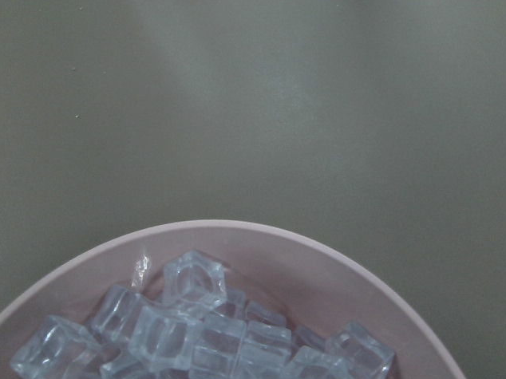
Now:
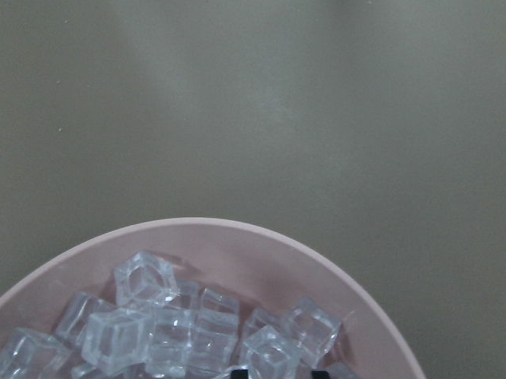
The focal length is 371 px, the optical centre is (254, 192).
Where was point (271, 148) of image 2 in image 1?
[293, 135]
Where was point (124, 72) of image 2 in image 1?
[142, 59]
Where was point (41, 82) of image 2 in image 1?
[59, 70]
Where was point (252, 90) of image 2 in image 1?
[272, 76]
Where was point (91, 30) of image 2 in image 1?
[107, 17]
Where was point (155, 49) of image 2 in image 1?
[172, 36]
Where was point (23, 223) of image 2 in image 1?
[45, 211]
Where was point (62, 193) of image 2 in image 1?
[83, 182]
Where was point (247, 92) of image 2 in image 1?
[266, 78]
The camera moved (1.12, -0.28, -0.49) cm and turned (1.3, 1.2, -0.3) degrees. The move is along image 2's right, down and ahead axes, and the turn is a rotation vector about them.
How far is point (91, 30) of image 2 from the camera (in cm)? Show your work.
Same point in image 1: (107, 17)
Lens distortion: small
Corrected for the turn = (107, 17) rotated by (-1.3, -1.2, 0.3) degrees = (100, 25)
Shift in x = 100 - 91 = 9 px, too small to triangulate
Estimated depth ≈ 38.8 cm
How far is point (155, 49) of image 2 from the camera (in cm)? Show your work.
Same point in image 1: (172, 36)
Lens distortion: small
Corrected for the turn = (172, 36) rotated by (-1.3, -1.2, 0.3) degrees = (165, 45)
Shift in x = 165 - 155 = 10 px
Pixels from centre = 165 - 254 = -89 px
Depth = (focal length · move right - pixels from centre · move ahead) / shift = (371 · 1.12 - (-89) · (-0.49)) / 10 = (415.52 - 43.61) / 10 = 371.91 / 10 = 37.2 cm
